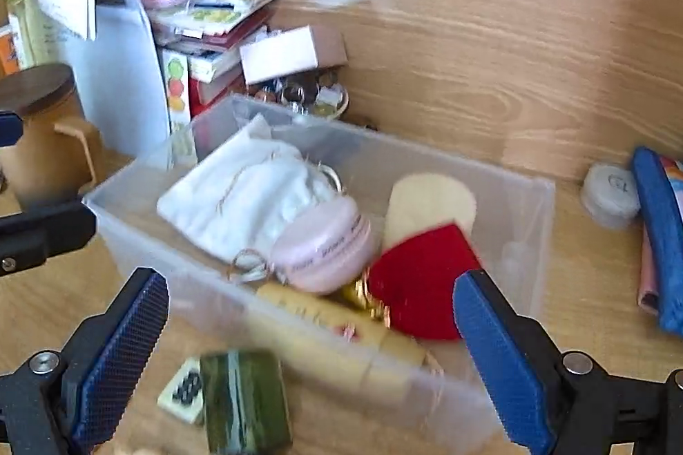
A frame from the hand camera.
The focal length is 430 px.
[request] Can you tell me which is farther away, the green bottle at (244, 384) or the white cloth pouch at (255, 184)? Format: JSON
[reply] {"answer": "white cloth pouch"}
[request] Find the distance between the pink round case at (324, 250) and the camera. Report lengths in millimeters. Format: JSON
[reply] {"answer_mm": 229}
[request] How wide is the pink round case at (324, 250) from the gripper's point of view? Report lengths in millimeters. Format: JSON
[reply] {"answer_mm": 62}
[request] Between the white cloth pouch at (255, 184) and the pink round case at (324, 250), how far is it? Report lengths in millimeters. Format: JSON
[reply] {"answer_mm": 83}
